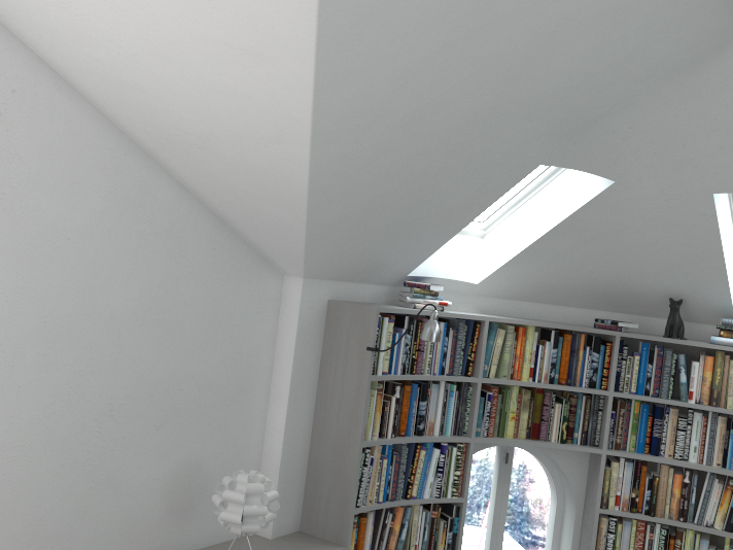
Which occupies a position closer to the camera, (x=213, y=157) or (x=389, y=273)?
(x=213, y=157)

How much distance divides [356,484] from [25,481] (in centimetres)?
197

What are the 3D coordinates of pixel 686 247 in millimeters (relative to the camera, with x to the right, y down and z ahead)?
(1938, -167, 5585)

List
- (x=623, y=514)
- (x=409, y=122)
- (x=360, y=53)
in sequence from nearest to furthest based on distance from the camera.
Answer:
(x=360, y=53) → (x=409, y=122) → (x=623, y=514)

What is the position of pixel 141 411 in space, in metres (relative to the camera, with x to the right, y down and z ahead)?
(-1.08, 0.65, 4.36)

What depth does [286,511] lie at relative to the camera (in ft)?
17.2

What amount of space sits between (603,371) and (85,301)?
352 centimetres

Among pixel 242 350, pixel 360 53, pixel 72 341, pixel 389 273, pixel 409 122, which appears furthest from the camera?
pixel 389 273

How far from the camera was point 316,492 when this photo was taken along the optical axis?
17.5 feet

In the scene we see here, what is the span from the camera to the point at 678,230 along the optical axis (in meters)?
5.46

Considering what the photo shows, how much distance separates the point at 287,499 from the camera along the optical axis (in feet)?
17.2

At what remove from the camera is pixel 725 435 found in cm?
592

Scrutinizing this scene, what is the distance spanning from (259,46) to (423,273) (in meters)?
2.94

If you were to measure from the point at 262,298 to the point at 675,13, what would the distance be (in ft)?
8.42

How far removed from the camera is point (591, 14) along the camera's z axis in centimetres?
342

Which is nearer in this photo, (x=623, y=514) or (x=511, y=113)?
(x=511, y=113)

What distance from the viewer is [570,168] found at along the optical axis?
16.2 feet

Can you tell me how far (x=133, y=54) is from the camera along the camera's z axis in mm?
3355

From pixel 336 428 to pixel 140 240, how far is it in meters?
1.73

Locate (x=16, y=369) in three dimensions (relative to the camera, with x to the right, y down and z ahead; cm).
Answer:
(-143, 39, 372)

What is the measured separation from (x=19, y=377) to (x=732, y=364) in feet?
14.1

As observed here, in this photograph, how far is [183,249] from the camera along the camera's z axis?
14.7ft

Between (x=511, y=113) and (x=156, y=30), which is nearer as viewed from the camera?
(x=156, y=30)
